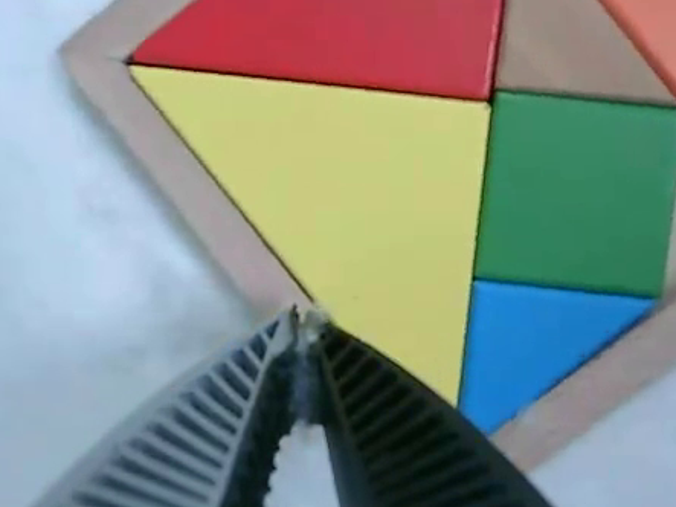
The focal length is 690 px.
From the yellow triangle at pixel (341, 196) to the point at (28, 29) it is 6.7 centimeters.
In camera coordinates, the wood-coloured triangle at pixel (569, 28) has a depth of 11.6 centimeters.
The yellow triangle at pixel (341, 196) lies at roughly 12.1 centimeters from the camera.
The camera sees the light blue triangle at pixel (531, 339) at a depth of 12.3 centimeters.
